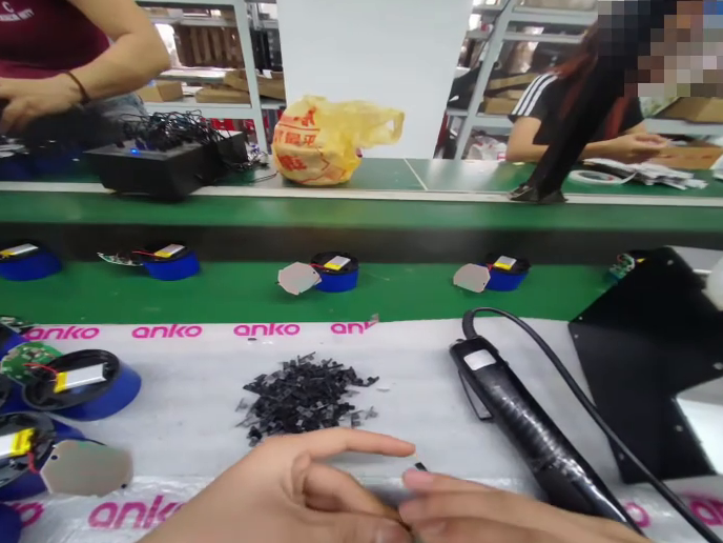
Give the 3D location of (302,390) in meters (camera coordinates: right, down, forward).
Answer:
(-0.047, 0.126, 0.250)

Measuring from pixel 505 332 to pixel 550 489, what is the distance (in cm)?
15.9

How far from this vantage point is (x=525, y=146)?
38.60 inches

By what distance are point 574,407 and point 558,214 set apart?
597 mm

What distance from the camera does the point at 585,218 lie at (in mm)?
731

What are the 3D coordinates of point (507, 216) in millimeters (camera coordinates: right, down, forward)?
(301, -148, 710)

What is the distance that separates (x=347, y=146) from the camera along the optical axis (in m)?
0.660

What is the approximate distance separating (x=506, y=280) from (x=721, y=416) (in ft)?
0.790

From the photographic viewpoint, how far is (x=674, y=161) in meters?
1.859

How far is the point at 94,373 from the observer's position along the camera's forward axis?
229 mm

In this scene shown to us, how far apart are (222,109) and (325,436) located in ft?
6.475

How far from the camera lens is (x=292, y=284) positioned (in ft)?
1.142

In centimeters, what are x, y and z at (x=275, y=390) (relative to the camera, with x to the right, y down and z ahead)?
(-7.1, 12.9, 25.5)

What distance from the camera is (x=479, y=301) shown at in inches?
16.12

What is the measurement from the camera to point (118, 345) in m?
0.291

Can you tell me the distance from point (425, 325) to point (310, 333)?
0.119 m

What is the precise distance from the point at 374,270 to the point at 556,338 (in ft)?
0.757

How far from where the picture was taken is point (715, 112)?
1832mm
